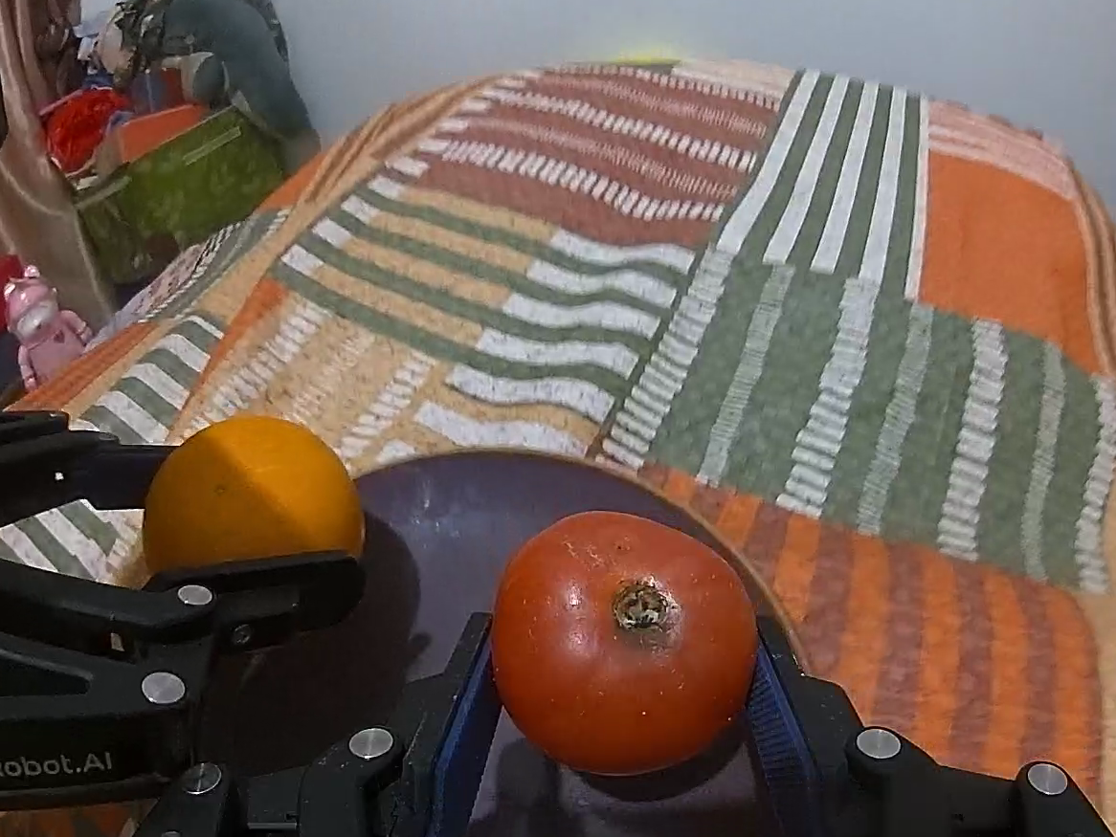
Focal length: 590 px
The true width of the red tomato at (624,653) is 48mm.
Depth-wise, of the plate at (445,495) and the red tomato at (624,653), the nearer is the red tomato.
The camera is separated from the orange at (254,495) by 123mm.
